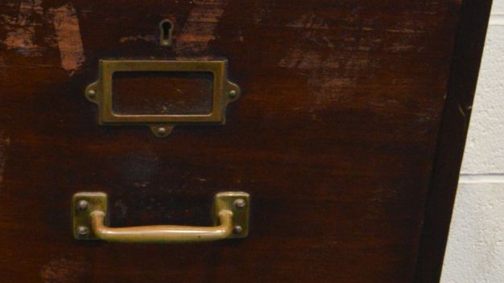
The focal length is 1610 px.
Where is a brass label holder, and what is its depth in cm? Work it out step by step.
Pixel: (162, 71)
Edges: (85, 93), (239, 90)
Apparent size = sqrt((239 - 85)^2 + (93 - 90)^2) = 154 px
Actual size ≈ 10.5 cm
Distance = focal length * actual size / apparent size = 1610 * 10.5 / 154 = 109.8 cm
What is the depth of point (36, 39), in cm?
107.7
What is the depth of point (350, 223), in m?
1.17
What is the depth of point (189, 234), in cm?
114.4
